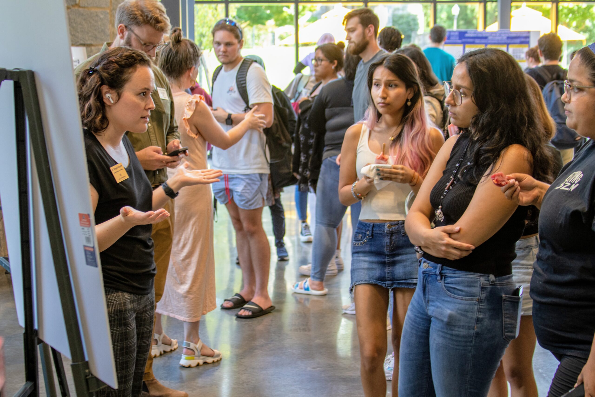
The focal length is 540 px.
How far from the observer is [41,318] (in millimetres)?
1399

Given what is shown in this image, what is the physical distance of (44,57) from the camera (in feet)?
3.79

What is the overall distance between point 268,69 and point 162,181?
10.7 m

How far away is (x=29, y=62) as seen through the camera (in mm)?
1202

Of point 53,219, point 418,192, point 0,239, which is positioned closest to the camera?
point 53,219

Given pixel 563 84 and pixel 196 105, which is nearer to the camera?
pixel 196 105

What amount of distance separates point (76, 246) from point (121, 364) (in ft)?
2.28

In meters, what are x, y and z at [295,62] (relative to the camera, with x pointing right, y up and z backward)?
(-0.04, 3.32, -13.24)

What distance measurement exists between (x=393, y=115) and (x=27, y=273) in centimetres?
164

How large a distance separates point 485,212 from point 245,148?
2.35m

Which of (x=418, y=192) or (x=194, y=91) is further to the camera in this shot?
(x=194, y=91)

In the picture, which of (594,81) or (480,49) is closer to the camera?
(594,81)

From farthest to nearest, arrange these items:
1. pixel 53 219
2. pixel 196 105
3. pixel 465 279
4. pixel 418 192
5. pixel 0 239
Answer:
pixel 0 239 → pixel 196 105 → pixel 418 192 → pixel 465 279 → pixel 53 219

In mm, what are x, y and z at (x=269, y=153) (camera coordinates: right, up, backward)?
(-206, 328, -3906)

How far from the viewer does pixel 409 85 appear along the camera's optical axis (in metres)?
2.40

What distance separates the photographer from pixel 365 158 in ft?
7.88

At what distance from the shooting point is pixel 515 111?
66.6 inches

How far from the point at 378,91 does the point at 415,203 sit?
0.68m

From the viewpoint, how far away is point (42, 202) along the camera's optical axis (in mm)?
1256

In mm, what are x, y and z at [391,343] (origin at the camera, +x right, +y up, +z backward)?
(608, -942, -3514)

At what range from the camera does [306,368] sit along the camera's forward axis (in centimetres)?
307

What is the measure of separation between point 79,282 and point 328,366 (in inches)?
83.7

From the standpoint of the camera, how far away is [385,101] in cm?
237
